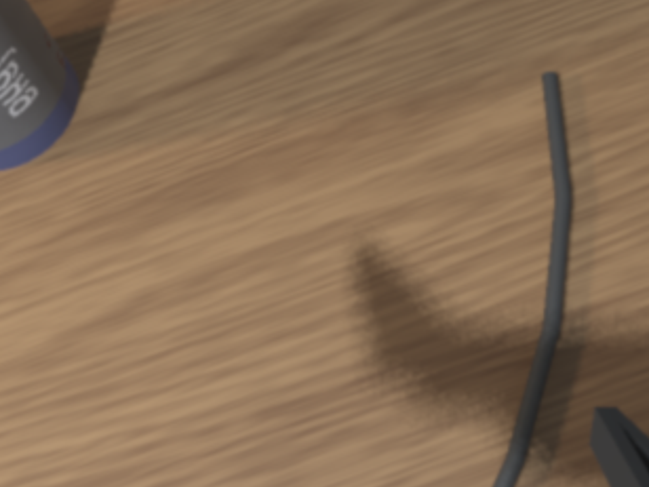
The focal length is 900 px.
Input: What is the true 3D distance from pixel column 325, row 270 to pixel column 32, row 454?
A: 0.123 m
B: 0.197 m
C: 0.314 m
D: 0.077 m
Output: A
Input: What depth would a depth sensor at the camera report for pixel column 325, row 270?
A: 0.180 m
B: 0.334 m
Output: B
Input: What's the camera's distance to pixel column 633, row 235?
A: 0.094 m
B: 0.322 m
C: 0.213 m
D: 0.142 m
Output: B
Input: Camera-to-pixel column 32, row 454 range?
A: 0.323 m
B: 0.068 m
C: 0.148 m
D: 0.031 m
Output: A
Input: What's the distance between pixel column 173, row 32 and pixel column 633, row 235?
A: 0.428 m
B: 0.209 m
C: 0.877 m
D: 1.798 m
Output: B
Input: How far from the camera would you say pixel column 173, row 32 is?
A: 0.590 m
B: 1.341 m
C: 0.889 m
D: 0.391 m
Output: D
